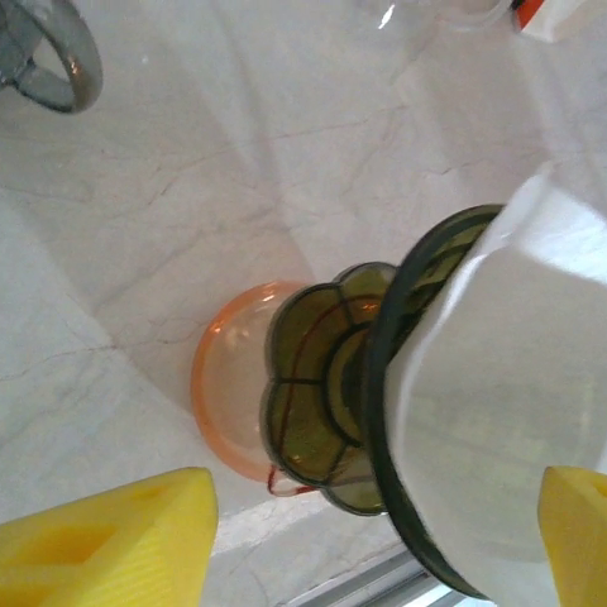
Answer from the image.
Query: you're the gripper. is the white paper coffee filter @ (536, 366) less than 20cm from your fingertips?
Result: Yes.
